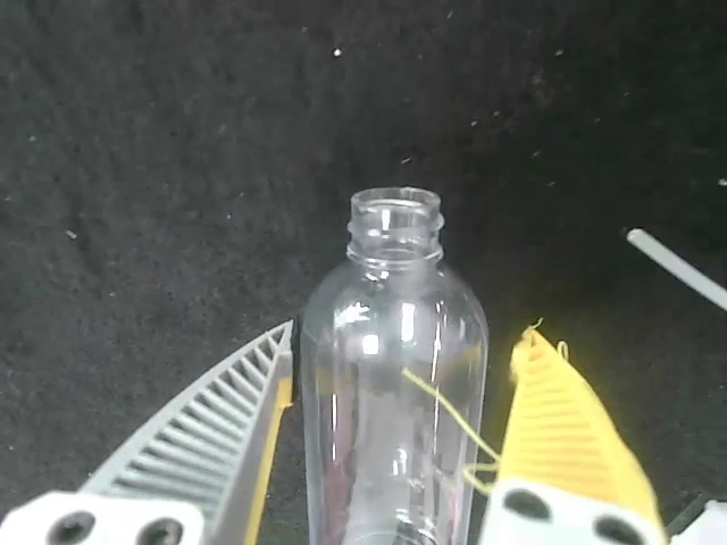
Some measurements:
Prompt: What distance is the spot at (315, 249) from the camera at?
Response: The spot at (315, 249) has a depth from the camera of 0.130 m.

Prompt: How much deeper does the spot at (110, 248) sit in the image than the spot at (383, 49)?
Response: Along the optical axis, the spot at (110, 248) is offset behind the spot at (383, 49) by 0.025 m.

Prompt: Find the distance between the spot at (193, 244) and the camera.
Response: The spot at (193, 244) sits 0.133 m from the camera.

Prompt: The spot at (26, 256) and the spot at (345, 78): which of them is farther from the lens?
Response: Between the spot at (345, 78) and the spot at (26, 256), the one that lies farther from the camera is the spot at (26, 256).

